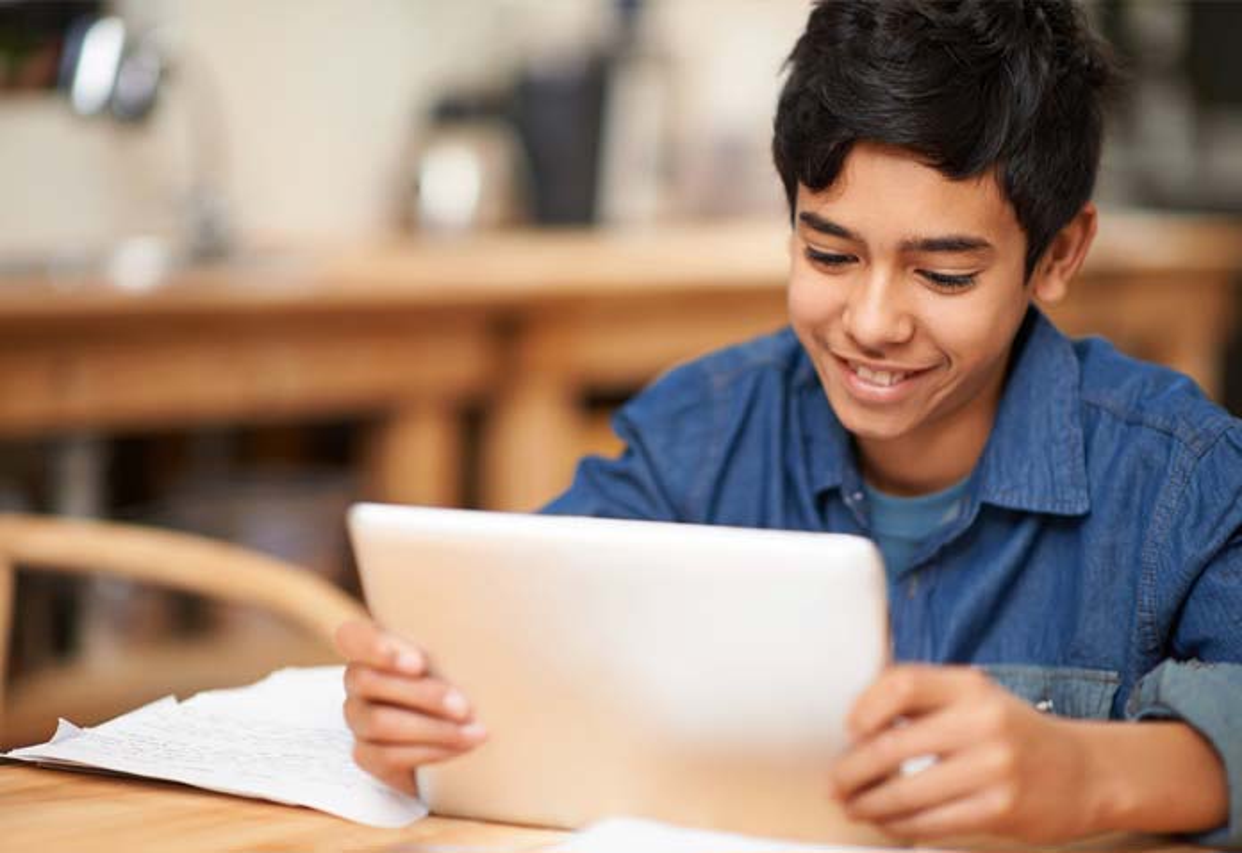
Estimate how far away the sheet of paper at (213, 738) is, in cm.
142.9
